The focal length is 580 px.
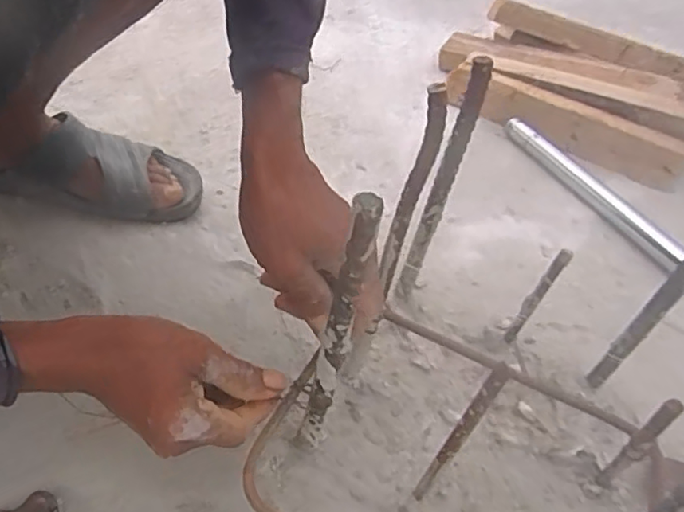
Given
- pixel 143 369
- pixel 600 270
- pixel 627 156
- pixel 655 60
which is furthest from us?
pixel 655 60

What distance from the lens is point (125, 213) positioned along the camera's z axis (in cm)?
56.1

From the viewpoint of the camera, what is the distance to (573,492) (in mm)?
468

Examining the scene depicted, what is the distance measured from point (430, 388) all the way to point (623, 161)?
1.809ft

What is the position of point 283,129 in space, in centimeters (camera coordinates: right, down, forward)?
(-4.0, -7.9, 36.3)

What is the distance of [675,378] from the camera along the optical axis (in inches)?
24.03

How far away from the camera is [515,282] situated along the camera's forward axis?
2.106 ft

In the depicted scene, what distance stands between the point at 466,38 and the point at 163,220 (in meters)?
0.65

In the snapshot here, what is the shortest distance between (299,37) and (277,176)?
87 mm

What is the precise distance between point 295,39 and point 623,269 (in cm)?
49.3

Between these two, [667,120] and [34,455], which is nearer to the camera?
[34,455]

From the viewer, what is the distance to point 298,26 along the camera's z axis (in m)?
0.36

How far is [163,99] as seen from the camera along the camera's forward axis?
2.541 ft

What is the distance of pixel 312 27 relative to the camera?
0.37 meters

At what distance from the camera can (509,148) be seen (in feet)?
2.77

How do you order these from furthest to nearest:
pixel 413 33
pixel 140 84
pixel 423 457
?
pixel 413 33
pixel 140 84
pixel 423 457

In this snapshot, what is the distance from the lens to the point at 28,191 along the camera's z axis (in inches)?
22.01

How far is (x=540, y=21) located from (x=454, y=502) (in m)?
0.78

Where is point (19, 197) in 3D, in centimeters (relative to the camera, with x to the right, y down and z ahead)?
(-35.1, -6.5, 57.6)

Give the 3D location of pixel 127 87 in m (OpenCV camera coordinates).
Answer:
(-0.305, -0.238, 0.776)

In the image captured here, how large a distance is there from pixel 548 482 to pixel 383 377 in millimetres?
144

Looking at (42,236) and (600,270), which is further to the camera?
(600,270)

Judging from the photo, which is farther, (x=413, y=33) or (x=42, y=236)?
(x=413, y=33)
